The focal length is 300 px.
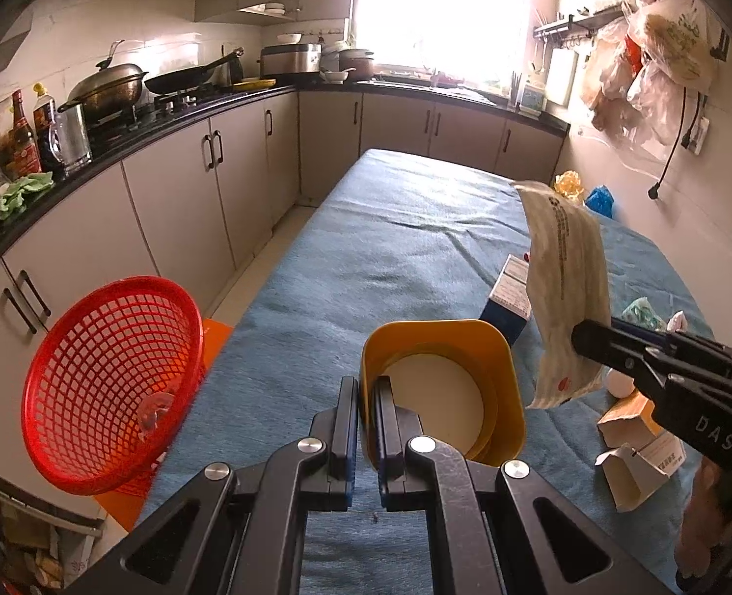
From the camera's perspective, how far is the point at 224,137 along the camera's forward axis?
908 millimetres

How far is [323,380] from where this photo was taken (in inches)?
7.19

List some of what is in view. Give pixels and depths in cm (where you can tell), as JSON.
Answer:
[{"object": "yellow square tub", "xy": [496, 368], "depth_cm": 12.2}, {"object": "packet", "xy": [564, 275], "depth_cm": 13.0}, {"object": "red mesh basket", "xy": [113, 383]}, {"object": "blue-clothed table", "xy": [393, 236], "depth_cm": 31.2}]

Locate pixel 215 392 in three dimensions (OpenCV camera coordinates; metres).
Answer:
(-0.095, 0.059, 0.166)

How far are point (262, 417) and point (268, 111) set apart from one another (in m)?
1.389

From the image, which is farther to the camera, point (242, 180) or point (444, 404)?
point (242, 180)

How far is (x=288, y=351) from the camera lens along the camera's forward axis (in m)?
0.195

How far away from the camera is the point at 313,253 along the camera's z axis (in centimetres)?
27.7

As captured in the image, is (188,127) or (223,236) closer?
(188,127)

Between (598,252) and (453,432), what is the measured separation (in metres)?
0.118

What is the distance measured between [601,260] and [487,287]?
0.146 metres

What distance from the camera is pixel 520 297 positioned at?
8.18 inches

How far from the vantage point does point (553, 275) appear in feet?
0.435

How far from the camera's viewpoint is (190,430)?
0.476ft

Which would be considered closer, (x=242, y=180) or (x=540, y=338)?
(x=540, y=338)

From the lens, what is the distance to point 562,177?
0.847 meters

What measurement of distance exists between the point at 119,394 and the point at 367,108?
157.9 cm

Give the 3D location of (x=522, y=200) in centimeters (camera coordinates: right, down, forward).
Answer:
(8.1, -5.1, 13.6)
